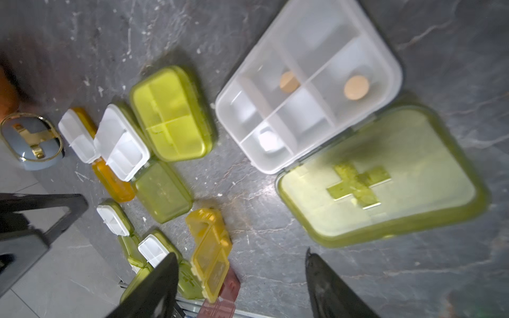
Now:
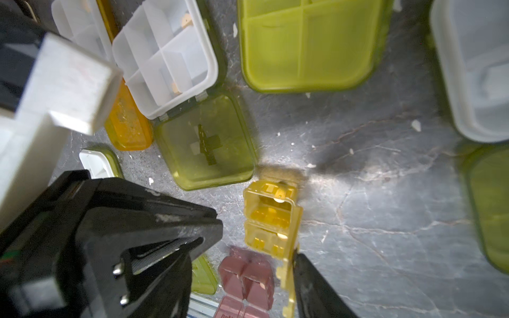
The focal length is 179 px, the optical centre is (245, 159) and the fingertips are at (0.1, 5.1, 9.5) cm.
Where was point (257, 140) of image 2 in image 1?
[187, 183]
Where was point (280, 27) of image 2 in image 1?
[159, 132]
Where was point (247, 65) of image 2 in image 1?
[158, 150]
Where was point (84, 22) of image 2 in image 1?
[77, 133]
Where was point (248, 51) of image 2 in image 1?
[154, 143]
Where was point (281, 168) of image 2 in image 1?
[207, 198]
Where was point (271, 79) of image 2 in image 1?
[172, 154]
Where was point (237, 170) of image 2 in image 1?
[185, 204]
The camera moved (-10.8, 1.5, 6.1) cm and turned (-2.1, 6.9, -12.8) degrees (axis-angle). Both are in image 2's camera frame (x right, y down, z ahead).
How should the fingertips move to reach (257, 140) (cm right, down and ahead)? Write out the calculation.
Same point in image 1: (187, 183)
Lens distortion: small
Without the rotation = (187, 183) rotated by (2.1, -6.9, 12.8) degrees = (159, 161)
Disparity in x = 159 − 257 = -98 px
Pixels from centre = 159 − 245 = -86 px
Depth = (focal length × move right − pixels from centre × move ahead) ÷ disparity = (179 × (-10.8) − (-86) × 6.1) ÷ (-98) = (-1933.2 − (-524.6)) ÷ (-98) = -1408.6 ÷ (-98) = 14.4 cm
Right of the camera = (x − centre x) × depth ÷ focal length = (257 − 245) × 14.4 ÷ 179 = 1.0 cm
Down from the camera = (y − centre y) × depth ÷ focal length = (140 − 159) × 14.4 ÷ 179 = -1.5 cm
From the fingertips = (right, down, depth) − fingertips = (1.0, -1.5, 14.4) − (0.1, 5.1, 9.5) = (0.9, -6.6, 4.9) cm
Between the fingers? no
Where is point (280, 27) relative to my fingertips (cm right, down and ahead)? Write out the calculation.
Same point in image 1: (159, 132)
Lens distortion: small
Without the rotation = (159, 132) rotated by (2.1, -6.9, 12.8) degrees = (140, 101)
Disparity in x = 140 − 280 = -140 px
Pixels from centre = 140 − 245 = -105 px
Depth = (focal length × move right − pixels from centre × move ahead) ÷ disparity = (179 × (-10.8) − (-105) × 6.1) ÷ (-140) = (-1933.2 − (-640.5)) ÷ (-140) = -1292.7 ÷ (-140) = 9.2 cm
Right of the camera ≈ 1.8 cm
Down from the camera ≈ -6.4 cm
From the fingertips = (right, down, depth) − fingertips = (1.8, -6.4, 9.2) − (0.1, 5.1, 9.5) = (1.7, -11.5, -0.3) cm
Between the fingers? no
